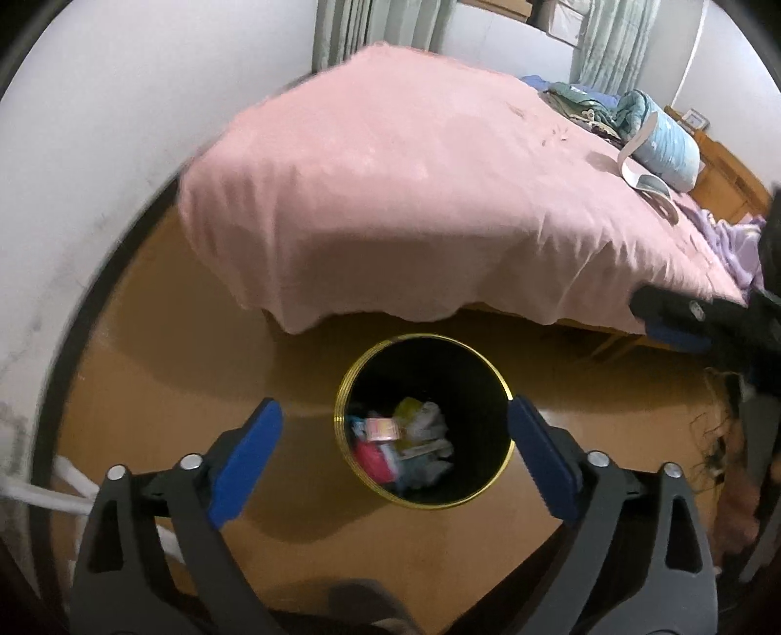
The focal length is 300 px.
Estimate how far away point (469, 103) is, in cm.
72.3
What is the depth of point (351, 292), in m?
0.427
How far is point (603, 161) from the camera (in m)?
0.804
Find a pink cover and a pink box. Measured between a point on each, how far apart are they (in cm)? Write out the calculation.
Pink cover: pixel (414, 195), depth ≈ 34.6 cm
Pink box: pixel (384, 429), depth ≈ 50.5 cm
Offset in the image plane ≈ 35.1 cm
Depth offset = 50.5 − 34.6 = 15.9 cm
Straight-line distance = √(offset in the image plane² + depth offset²) = √(35.1² + 15.9²) = 38.5 cm
